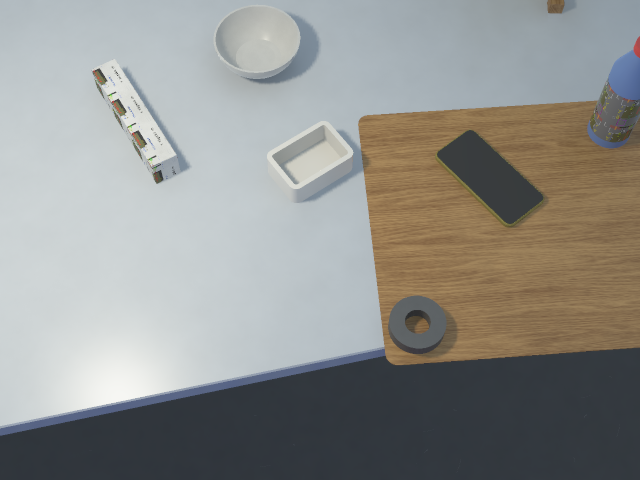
- I'm wondering how far the phone at (489, 178) is from point (307, 196). In metres, please. Just the number.
= 0.25
- between point (438, 373) and the bowl at (257, 41) which is further from camera
= point (438, 373)
- Measure the bowl at (257, 41) to the box at (136, 121), straight line. In metres, please. Just the number.
= 0.23
